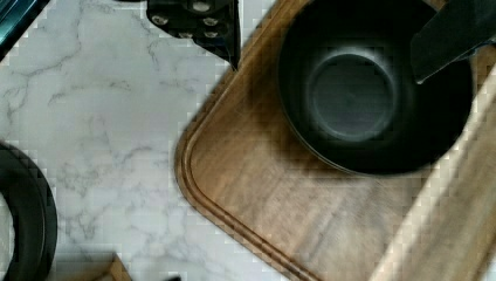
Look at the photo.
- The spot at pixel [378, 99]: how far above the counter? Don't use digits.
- two centimetres
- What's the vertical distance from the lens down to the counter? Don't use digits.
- thirty-seven centimetres
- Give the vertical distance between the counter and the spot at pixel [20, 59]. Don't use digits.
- zero centimetres
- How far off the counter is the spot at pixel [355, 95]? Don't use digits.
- two centimetres
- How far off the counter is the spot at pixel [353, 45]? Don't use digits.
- three centimetres
